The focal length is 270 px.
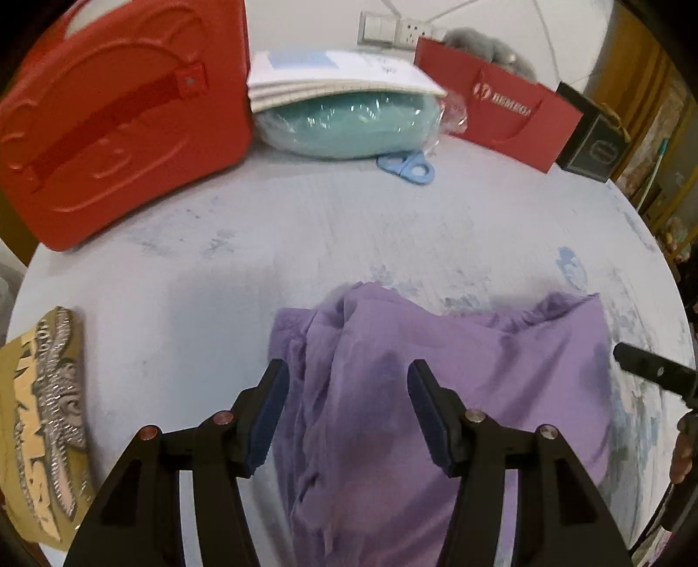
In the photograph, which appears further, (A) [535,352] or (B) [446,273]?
(B) [446,273]

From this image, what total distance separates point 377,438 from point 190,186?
30.0cm

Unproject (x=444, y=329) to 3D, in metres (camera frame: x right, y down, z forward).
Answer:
(0.061, 0.020, 0.158)

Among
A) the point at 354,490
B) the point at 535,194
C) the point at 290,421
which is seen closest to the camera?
the point at 354,490

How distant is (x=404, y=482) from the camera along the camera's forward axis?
0.381 feet

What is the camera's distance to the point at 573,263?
0.25m

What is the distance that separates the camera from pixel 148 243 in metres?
0.21

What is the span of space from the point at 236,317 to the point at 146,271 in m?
0.11

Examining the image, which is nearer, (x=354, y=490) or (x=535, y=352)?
(x=354, y=490)

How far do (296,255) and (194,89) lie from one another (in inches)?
7.08

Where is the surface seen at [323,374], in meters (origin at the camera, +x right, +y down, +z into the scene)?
(-0.012, 0.044, 0.146)

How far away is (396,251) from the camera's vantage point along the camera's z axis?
223 millimetres

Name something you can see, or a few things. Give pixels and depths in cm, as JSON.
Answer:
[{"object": "table", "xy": [175, 284], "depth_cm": 19.1}, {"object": "booklet", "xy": [340, 74], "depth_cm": 18.4}]

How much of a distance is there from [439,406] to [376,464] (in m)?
0.07

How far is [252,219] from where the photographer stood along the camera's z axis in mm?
228

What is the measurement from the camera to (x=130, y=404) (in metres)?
0.14

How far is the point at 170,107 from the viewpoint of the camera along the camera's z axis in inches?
5.84

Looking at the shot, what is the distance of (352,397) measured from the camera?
132mm
